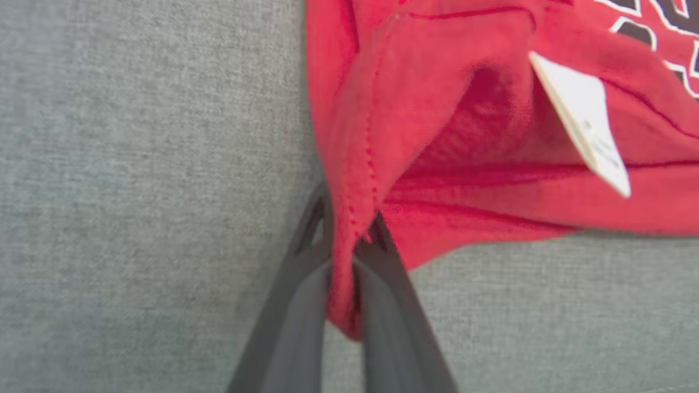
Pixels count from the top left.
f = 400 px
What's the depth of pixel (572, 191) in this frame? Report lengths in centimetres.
14.3 cm
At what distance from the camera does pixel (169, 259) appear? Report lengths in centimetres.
10.1 cm
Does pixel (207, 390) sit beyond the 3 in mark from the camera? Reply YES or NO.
YES
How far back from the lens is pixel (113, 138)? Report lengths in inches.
3.8 in
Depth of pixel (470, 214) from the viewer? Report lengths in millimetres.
134 mm
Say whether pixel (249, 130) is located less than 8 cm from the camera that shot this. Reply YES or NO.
NO
